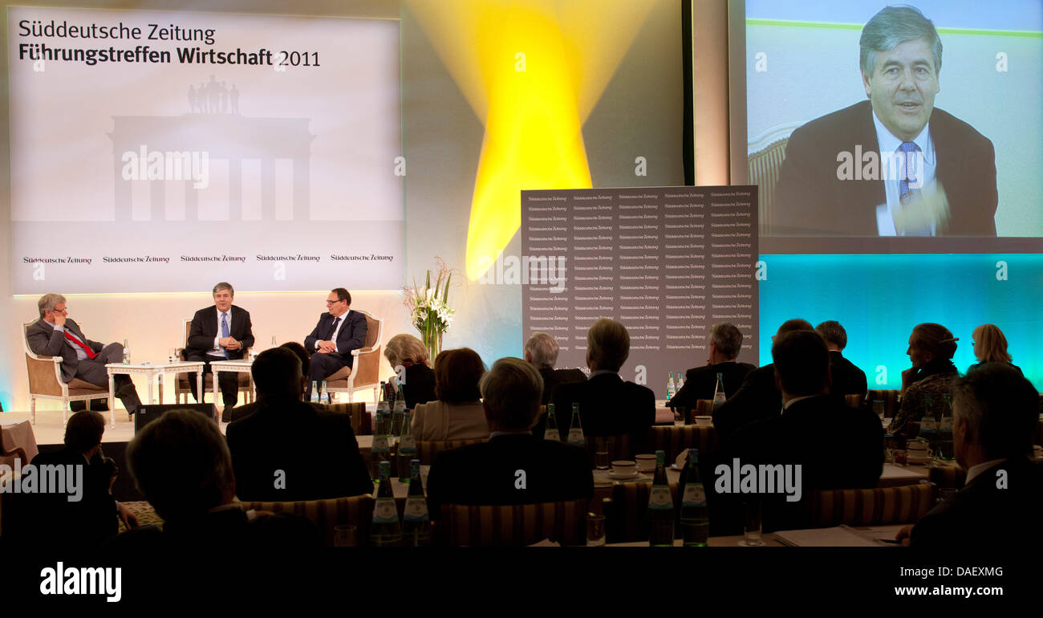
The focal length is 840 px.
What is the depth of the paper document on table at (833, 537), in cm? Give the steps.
Edge pixels: (773, 536), (869, 537)
Real size ≈ 23.4 cm
Size in the image = sqrt((869 - 773)^2 + (537 - 536)^2) = 96 px
Distance from the camera = focal length * real size / size in the image = 840 * 23.4 / 96 = 204.8 cm
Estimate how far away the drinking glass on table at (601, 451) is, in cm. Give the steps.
Edge pixels: (602, 436), (602, 469)
Real size ≈ 13.6 cm
Size in the image = 469 - 436 = 33 px
Distance from the camera = focal length * real size / size in the image = 840 * 13.6 / 33 = 346.2 cm
